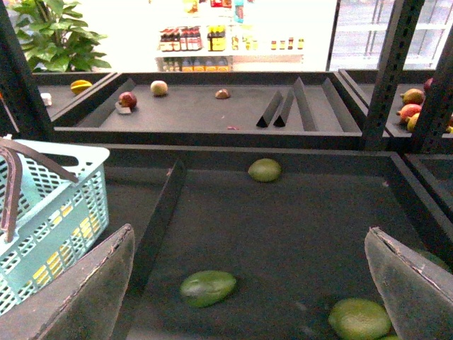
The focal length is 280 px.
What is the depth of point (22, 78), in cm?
83.9
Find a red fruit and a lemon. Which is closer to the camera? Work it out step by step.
Red fruit: pixel (128, 102), depth: about 121.1 cm
Lemon: pixel (265, 170), depth: about 79.1 cm
Compare the depths: 79.1 < 121.1
Answer: lemon
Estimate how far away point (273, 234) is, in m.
0.64
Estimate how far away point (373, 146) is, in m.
0.82
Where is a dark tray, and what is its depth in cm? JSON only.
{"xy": [288, 235], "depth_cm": 64.1}
